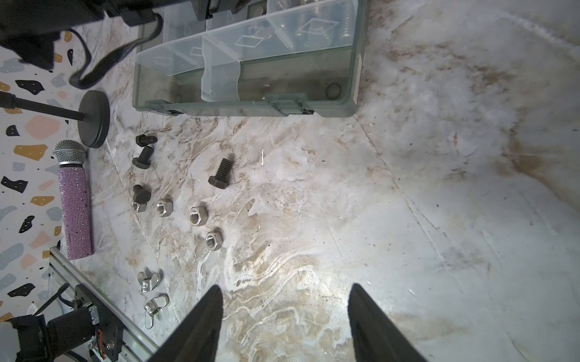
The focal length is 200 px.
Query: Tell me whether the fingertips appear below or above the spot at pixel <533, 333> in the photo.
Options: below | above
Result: above
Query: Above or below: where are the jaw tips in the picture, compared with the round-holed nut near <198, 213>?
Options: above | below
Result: below
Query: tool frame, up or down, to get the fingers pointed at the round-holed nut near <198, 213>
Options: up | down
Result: down
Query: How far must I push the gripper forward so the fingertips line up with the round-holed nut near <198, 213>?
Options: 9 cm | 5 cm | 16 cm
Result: 16 cm
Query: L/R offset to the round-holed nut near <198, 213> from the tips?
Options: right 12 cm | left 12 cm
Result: left 12 cm
